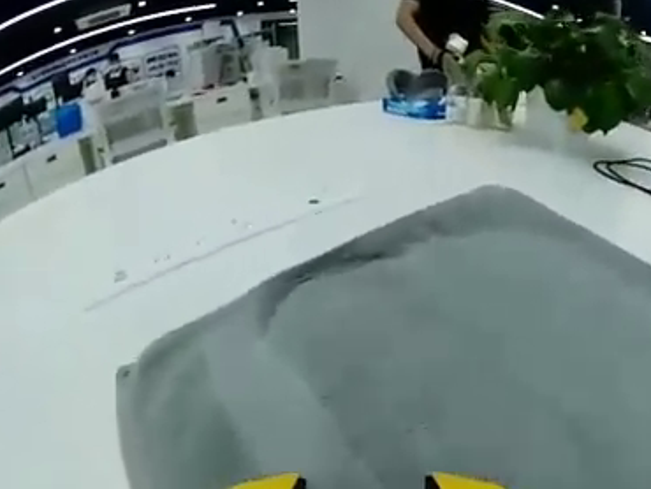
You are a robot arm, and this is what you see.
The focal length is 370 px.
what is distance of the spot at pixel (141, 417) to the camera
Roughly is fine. roughly 17 cm
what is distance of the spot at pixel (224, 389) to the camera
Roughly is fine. roughly 18 cm
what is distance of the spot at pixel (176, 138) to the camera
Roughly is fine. roughly 238 cm
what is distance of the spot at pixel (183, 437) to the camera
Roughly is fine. roughly 16 cm
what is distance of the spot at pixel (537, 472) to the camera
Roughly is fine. roughly 12 cm
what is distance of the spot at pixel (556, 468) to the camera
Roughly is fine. roughly 12 cm
